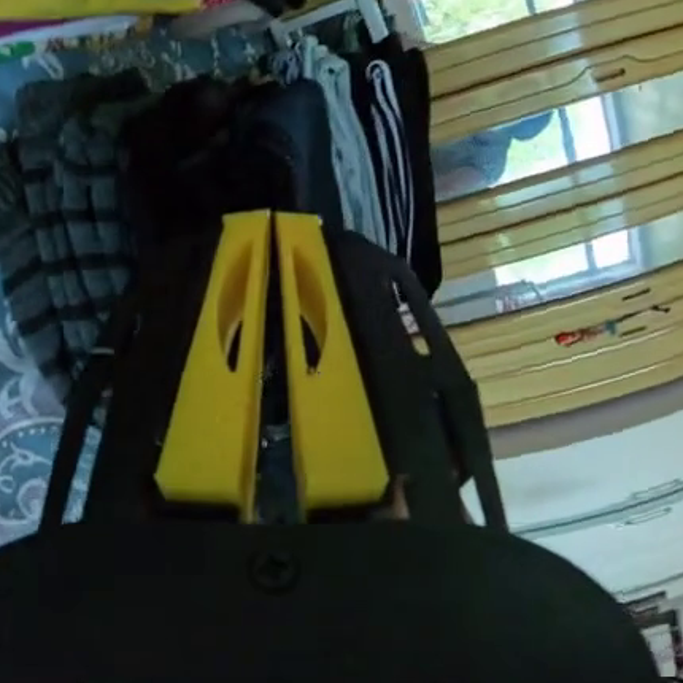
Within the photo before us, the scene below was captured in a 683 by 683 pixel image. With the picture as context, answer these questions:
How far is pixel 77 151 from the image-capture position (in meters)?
0.278

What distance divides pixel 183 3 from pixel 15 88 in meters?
0.261

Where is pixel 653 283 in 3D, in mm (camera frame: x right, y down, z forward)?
(1312, -165, 1643)

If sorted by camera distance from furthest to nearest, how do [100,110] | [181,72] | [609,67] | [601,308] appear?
1. [601,308]
2. [609,67]
3. [181,72]
4. [100,110]

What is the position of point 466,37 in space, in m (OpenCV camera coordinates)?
(0.395, -0.841, 1.068)

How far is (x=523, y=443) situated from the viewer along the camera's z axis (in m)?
2.201

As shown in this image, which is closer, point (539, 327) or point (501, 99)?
point (501, 99)

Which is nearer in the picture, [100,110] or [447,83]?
[100,110]

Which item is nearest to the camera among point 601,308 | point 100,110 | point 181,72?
point 100,110

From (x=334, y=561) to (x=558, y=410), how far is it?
242.7 centimetres

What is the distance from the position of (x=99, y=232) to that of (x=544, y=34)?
1.340 metres

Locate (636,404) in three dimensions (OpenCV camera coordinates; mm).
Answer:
(1508, 390, 2080)

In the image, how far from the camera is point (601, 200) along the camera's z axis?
1439 mm

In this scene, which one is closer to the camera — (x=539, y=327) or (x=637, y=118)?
(x=637, y=118)

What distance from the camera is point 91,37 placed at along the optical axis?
0.398 meters

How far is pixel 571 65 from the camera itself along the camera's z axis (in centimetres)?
110.0

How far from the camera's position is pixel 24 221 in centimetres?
28.7

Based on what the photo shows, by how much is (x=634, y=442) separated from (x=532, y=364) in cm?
83.6

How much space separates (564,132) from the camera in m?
1.291

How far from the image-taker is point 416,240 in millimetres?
809

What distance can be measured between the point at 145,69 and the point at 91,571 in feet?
2.226

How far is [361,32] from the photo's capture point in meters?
1.089

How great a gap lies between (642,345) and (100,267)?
2.232m
